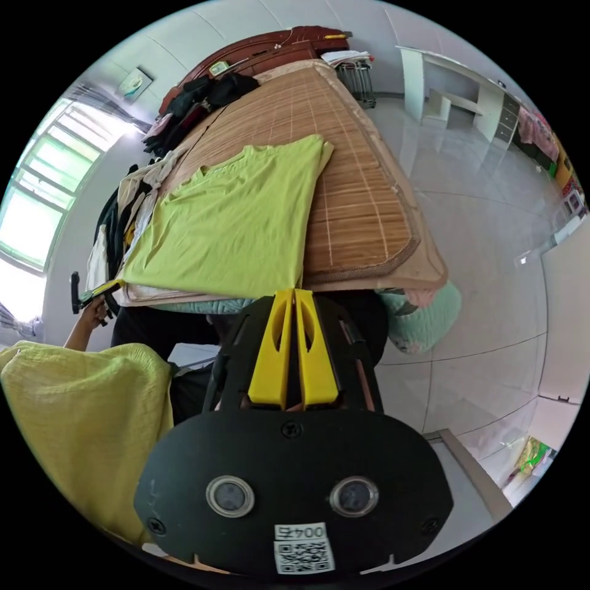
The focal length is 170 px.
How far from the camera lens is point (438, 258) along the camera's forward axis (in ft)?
0.792

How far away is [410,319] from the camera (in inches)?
9.71

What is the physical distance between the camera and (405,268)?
0.193m

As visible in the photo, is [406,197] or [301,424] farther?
[406,197]

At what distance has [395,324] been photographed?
275 millimetres

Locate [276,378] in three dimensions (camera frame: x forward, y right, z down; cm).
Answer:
(6.6, -0.8, 3.2)

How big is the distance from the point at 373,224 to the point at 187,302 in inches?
13.19

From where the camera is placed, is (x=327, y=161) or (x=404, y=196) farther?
(x=327, y=161)

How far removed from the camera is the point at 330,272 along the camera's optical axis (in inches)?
8.21

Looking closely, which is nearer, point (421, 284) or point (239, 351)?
point (239, 351)

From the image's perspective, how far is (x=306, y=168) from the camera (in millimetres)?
250

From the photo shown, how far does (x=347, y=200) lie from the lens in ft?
0.737

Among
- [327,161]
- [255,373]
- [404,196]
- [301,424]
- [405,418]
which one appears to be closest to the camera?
[301,424]

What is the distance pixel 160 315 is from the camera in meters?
0.511

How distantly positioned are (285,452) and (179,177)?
0.877 meters

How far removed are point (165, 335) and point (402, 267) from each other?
2.368 ft

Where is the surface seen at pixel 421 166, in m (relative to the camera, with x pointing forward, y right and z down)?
(0.748, 0.824, -0.882)

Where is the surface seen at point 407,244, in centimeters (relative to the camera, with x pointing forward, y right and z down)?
(18.2, 13.6, -6.9)

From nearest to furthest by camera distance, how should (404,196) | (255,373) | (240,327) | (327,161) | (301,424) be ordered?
(301,424) → (255,373) → (240,327) → (404,196) → (327,161)

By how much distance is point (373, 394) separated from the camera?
0.060m

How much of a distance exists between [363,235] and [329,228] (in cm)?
4.7

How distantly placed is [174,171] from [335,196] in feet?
2.929

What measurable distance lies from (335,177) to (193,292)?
31.8 cm
